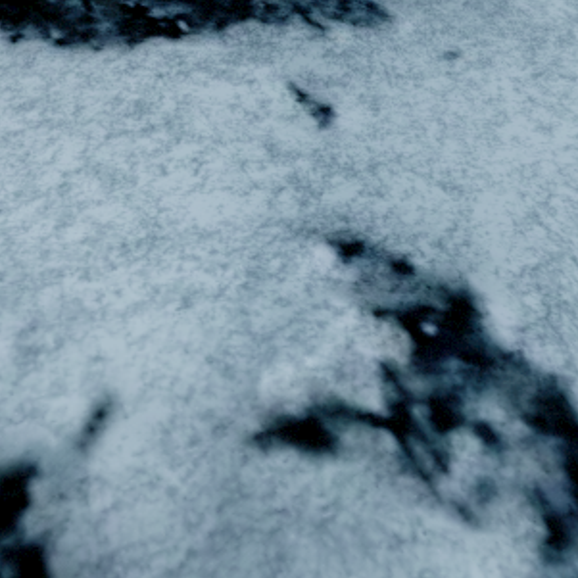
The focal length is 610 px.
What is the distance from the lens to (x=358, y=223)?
3.27 feet

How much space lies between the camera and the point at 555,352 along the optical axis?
91 cm

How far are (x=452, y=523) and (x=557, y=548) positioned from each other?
110mm

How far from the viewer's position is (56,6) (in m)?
1.23

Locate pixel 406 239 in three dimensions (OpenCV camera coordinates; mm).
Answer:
(171, -81, 999)

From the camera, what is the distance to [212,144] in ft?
3.49

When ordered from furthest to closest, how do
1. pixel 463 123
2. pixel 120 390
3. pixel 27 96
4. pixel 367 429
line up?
1. pixel 463 123
2. pixel 27 96
3. pixel 367 429
4. pixel 120 390

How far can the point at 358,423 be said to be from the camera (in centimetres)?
75

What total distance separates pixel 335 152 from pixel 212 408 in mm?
588

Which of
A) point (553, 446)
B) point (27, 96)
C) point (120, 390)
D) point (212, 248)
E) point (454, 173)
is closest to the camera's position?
point (120, 390)

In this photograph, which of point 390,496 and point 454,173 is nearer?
point 390,496

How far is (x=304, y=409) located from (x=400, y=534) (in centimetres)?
16

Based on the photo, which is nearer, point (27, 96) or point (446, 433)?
point (446, 433)

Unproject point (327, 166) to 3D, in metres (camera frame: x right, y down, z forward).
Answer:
(0.06, -0.22, 1.09)

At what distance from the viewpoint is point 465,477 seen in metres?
0.74

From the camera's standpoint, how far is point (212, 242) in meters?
0.89

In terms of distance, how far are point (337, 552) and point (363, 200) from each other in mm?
574

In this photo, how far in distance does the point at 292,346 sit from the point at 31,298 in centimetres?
34

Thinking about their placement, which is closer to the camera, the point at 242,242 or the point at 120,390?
the point at 120,390

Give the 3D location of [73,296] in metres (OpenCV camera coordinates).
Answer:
(-0.28, 0.01, 0.77)

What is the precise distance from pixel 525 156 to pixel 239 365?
78 cm

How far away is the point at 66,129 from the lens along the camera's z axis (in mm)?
1010

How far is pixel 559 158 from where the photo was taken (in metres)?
1.27
